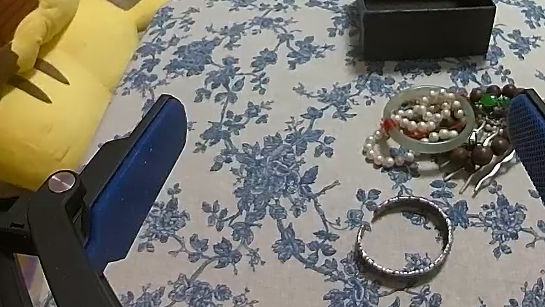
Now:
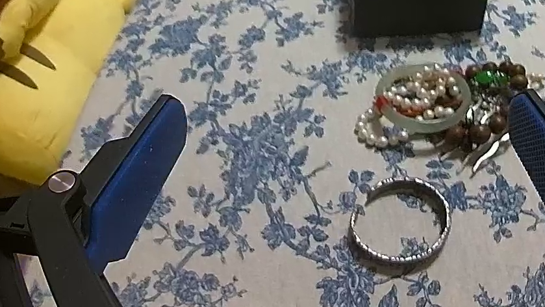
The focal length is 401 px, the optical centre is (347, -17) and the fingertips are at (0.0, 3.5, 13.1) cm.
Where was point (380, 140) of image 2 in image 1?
[387, 160]
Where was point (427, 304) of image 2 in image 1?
out of view
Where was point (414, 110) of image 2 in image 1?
[420, 132]
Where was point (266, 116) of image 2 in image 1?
[277, 136]
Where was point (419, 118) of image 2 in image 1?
[424, 140]
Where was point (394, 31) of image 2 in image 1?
[403, 55]
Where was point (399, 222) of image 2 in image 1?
[404, 239]
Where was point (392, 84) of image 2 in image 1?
[399, 107]
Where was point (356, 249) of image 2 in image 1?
[363, 263]
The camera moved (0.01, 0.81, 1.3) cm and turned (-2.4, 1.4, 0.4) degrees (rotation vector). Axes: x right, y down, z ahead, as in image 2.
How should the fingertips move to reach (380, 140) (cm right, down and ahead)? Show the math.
Match in image 1: (387, 160)
Lens distortion: too large to triangulate
Estimated depth: about 26.2 cm
Right of the camera: about 2.3 cm
Down from the camera: about 10.8 cm
Offset = (right, down, depth) - fingertips = (2.3, 10.8, 26.2) - (0.0, 3.5, 13.1) = (2.3, 7.3, 13.1) cm
Between the fingers? no
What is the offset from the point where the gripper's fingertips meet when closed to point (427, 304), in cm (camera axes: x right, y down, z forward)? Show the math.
Match in image 1: out of view, so can't triangulate
Estimated depth: about 16.1 cm
Right of the camera: about 4.3 cm
Down from the camera: about 17.2 cm
Offset = (right, down, depth) - fingertips = (4.3, 17.2, 16.1) - (0.0, 3.5, 13.1) = (4.3, 13.7, 3.0) cm
Between the fingers? no
